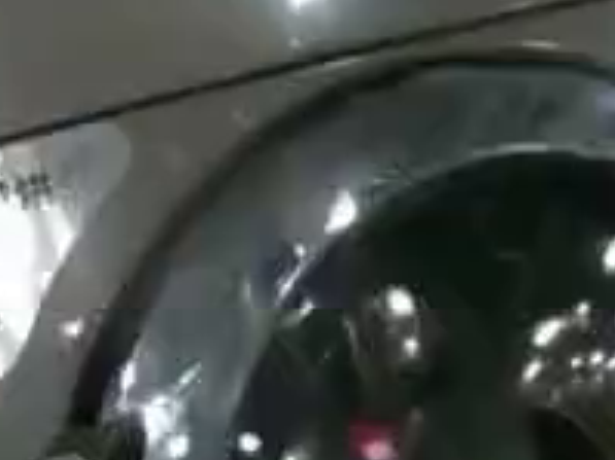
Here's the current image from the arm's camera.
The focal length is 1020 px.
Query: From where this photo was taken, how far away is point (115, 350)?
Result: roughly 535 millimeters
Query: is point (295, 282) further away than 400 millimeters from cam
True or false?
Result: true
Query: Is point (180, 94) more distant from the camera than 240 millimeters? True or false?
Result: true
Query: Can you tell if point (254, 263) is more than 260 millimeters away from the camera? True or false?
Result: true
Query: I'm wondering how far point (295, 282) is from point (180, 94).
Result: roughly 131 millimeters
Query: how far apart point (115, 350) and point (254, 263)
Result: roughly 87 millimeters
